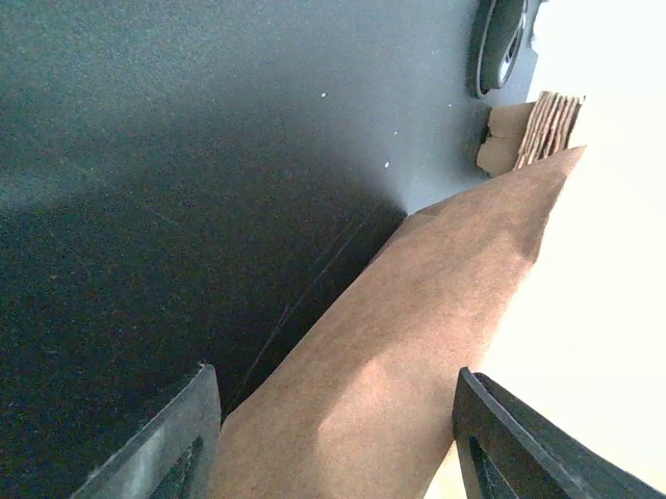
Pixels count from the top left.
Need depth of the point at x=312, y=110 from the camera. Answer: It's about 14.7 cm away.
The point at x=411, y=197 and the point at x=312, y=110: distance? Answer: Roughly 14.2 cm in a straight line.
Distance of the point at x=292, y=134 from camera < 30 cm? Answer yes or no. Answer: yes
